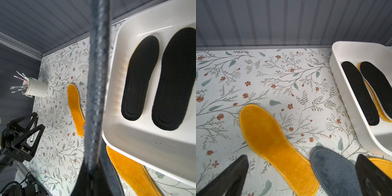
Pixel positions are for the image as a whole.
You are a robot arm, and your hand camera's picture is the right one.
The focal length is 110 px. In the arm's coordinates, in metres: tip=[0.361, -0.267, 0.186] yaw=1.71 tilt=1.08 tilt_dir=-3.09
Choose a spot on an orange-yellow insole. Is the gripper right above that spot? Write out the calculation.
Orange-yellow insole: pixel (273, 144)
Going straight down, the gripper lands at: (288, 170)
Error right in the image ≈ -0.038 m
Error up in the image ≈ 0.048 m
Image right, in the arm's axes = (cos(yaw), sin(yaw)) = (cos(1.71), sin(1.71)) = (-0.139, 0.990)
Image up, in the arm's axes = (-sin(yaw), cos(yaw)) = (-0.990, -0.139)
Move = error right * image right + error up * image up = -0.038 * (-0.139, 0.990) + 0.048 * (-0.990, -0.139) = (-0.042, -0.044) m
Target = tip + move = (0.361, -0.267) + (-0.042, -0.044) = (0.319, -0.311) m
Length of the move = sqrt((-0.042)^2 + (-0.044)^2) = 0.061 m
Lined up (within 0.02 m)? 0.061 >= 0.02, so no
